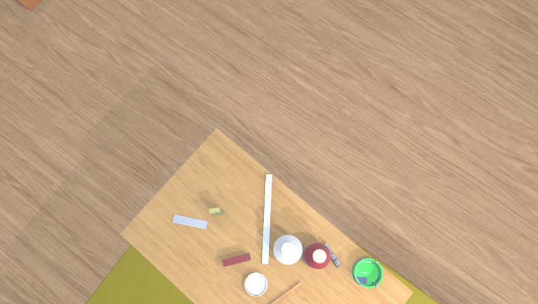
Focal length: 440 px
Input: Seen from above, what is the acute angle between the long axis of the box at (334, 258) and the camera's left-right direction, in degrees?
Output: 56
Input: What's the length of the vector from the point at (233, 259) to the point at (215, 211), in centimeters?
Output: 13
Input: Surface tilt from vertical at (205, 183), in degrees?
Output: 90
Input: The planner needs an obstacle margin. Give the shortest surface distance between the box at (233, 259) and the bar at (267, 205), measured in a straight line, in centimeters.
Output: 3
